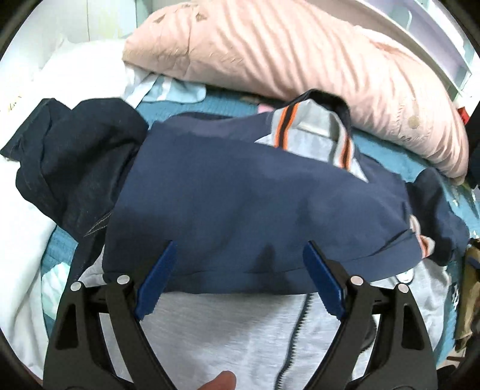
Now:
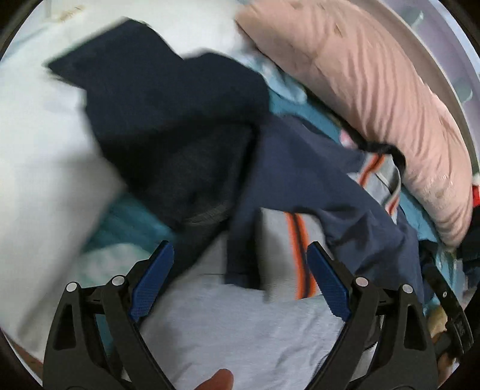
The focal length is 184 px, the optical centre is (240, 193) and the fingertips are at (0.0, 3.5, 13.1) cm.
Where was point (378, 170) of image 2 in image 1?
[298, 122]
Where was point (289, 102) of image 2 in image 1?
[190, 104]
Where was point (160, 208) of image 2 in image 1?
[72, 229]
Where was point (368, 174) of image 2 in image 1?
[287, 131]
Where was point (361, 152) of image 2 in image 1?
[268, 113]
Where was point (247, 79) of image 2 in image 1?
[103, 108]
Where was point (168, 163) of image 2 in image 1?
[73, 193]
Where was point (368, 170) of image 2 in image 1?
[283, 127]
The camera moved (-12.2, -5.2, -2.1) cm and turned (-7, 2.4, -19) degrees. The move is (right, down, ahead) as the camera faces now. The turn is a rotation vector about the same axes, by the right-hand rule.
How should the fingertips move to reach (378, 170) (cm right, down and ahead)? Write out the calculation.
In image 1: (298, 122)
Lens distortion: too large to triangulate
Depth ≈ 22.9 cm
Right of the camera ≈ 21.8 cm
Down from the camera ≈ -3.6 cm
From the fingertips = (right, down, depth) - fingertips = (21.8, -3.6, 22.9) - (0.0, 3.5, 13.1) = (21.8, -7.1, 9.8) cm
Between the fingers? no
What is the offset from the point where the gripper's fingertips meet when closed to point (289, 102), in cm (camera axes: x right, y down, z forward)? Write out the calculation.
In image 1: (190, 104)
Lens distortion: too large to triangulate
Depth ≈ 28.4 cm
Right of the camera ≈ 8.4 cm
Down from the camera ≈ -15.8 cm
From the fingertips = (right, down, depth) - fingertips = (8.4, -15.8, 28.4) - (0.0, 3.5, 13.1) = (8.4, -19.3, 15.3) cm
Between the fingers? no
